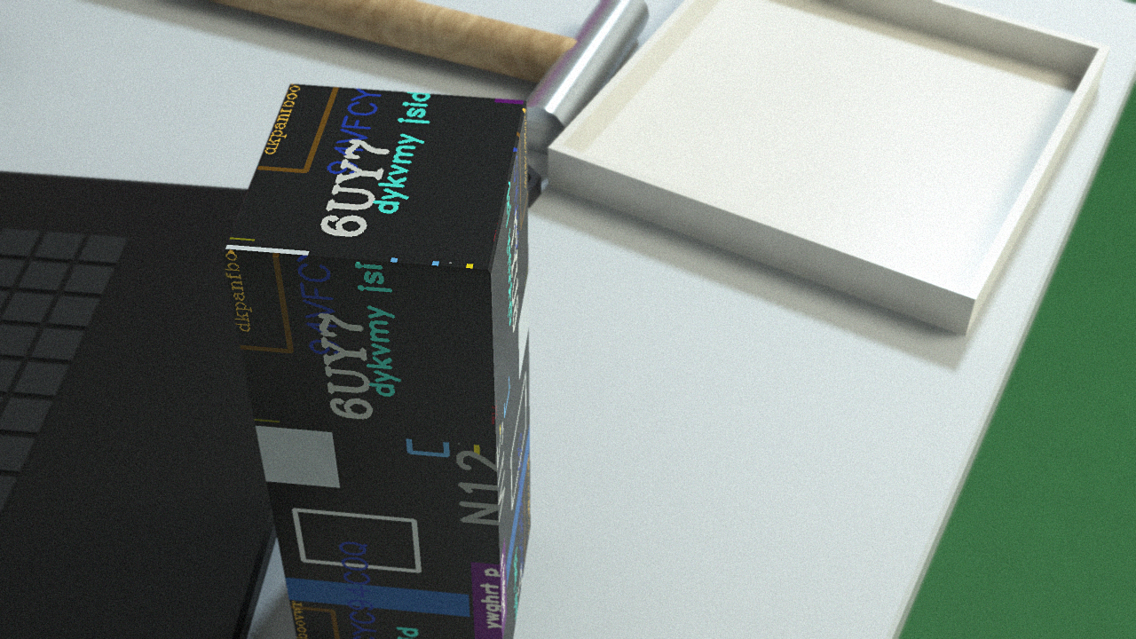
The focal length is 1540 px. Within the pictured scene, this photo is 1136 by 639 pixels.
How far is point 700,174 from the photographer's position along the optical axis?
70.3 cm

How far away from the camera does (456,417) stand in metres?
0.413

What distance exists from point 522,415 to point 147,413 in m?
0.171

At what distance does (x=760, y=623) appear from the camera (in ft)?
1.741

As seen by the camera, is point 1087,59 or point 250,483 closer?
point 250,483

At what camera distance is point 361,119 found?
1.374 feet

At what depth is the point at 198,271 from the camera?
63.9 centimetres

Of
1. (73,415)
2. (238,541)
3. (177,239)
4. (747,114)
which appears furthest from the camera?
(747,114)

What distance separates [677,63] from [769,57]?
4.7 cm

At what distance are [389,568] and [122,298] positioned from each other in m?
0.223

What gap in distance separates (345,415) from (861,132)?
0.386 metres

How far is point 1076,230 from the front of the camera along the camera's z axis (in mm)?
2006

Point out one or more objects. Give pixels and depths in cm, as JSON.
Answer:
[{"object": "tray", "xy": [840, 140], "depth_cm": 72.3}]

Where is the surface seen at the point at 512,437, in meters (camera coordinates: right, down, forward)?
(-0.017, 0.036, 0.464)

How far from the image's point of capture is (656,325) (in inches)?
25.05

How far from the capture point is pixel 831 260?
0.644 metres

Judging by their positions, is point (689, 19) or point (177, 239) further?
point (689, 19)

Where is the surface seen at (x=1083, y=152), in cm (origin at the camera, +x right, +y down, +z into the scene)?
(24.3, -7.9, 72.3)
